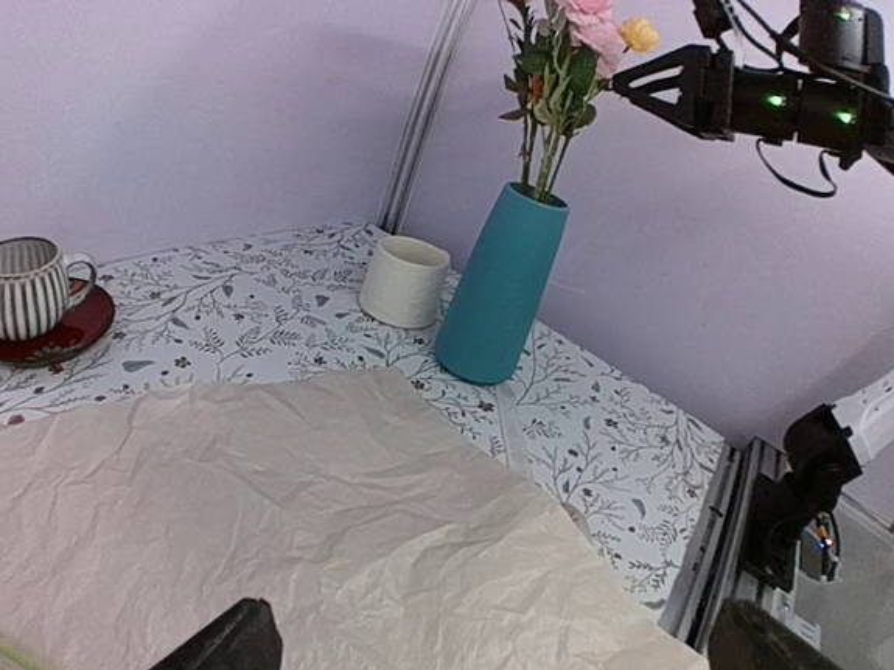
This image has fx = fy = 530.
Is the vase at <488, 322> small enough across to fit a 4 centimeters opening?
no
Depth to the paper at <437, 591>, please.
approx. 33.7 centimeters
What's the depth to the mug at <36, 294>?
approx. 33.8 centimeters
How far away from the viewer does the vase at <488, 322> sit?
approx. 55.0 centimeters
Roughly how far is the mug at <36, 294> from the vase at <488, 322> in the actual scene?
approx. 44.5 centimeters
